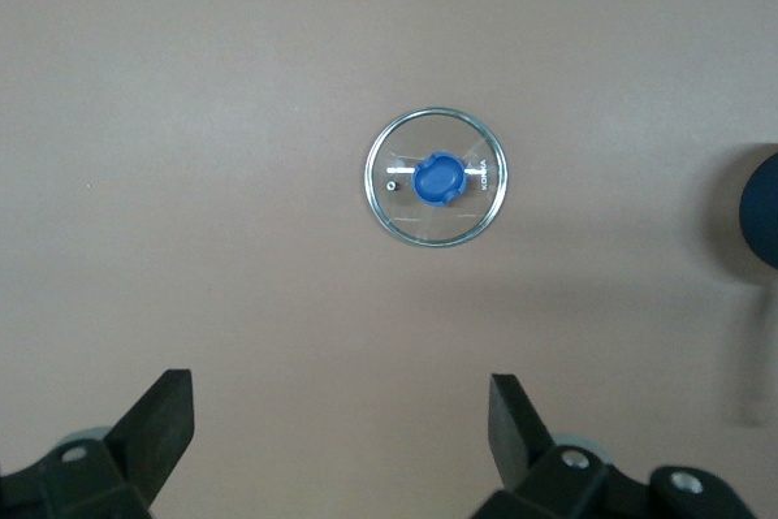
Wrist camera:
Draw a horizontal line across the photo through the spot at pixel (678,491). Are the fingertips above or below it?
above
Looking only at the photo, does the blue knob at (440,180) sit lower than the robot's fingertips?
no
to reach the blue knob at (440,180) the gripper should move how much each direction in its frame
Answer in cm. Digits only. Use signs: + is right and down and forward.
8.6, -6.3, 41.8
